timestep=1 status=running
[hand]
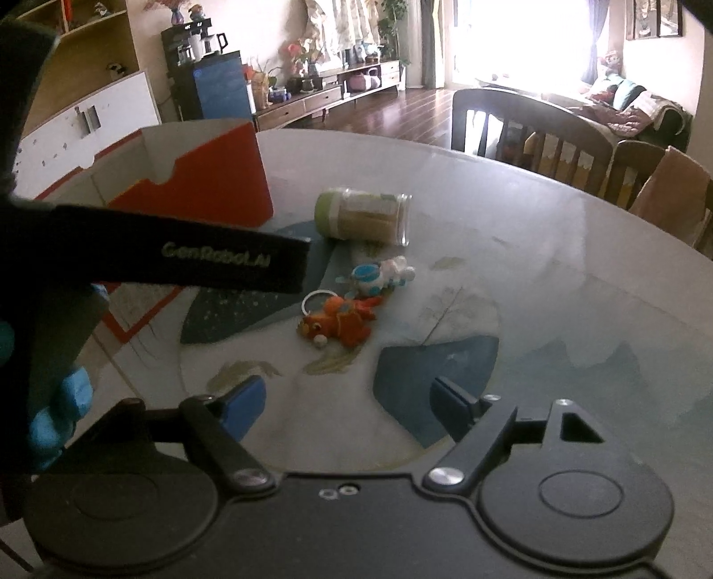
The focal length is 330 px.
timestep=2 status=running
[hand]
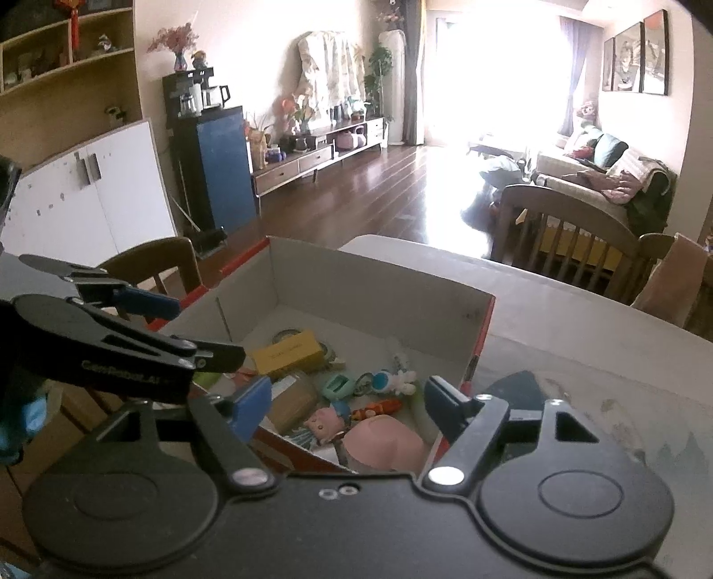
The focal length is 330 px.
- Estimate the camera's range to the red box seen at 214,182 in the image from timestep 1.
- Approximately 260 mm.
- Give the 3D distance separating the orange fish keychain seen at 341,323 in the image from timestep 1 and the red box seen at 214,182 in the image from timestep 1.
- I'd say 169 mm.
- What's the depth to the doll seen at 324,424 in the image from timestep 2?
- I'd say 288 mm.
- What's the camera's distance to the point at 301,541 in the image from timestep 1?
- I'd estimate 42 mm.
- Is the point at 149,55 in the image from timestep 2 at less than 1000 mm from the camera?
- No
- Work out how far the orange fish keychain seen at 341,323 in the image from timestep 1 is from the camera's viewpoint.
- The depth is 221 mm.
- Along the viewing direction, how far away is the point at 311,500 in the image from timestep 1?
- Depth: 50 mm.
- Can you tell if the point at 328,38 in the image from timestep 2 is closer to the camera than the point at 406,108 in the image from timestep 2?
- Yes
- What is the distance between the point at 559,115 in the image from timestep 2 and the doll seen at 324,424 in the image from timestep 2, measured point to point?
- Roughly 4866 mm in a straight line.
